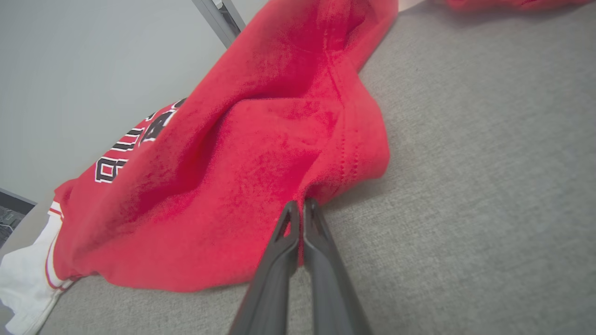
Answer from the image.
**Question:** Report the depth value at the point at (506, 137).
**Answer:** The camera is 0.095 metres from the point at (506, 137).

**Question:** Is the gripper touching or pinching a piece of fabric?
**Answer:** Yes, its tips are pinching the fabric.

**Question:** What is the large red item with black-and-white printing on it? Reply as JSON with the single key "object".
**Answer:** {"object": "piece of fabric, likely a garment"}

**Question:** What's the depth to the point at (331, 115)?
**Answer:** 0.129 metres from the camera.

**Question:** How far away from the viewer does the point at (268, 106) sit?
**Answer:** Roughly 0.126 metres.

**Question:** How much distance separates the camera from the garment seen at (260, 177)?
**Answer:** Close to 0.115 metres.

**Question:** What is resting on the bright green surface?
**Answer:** The surface is actually grey, not bright green, and red fabric is resting on it.

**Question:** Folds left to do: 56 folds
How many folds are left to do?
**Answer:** There are 56 folds left to do.

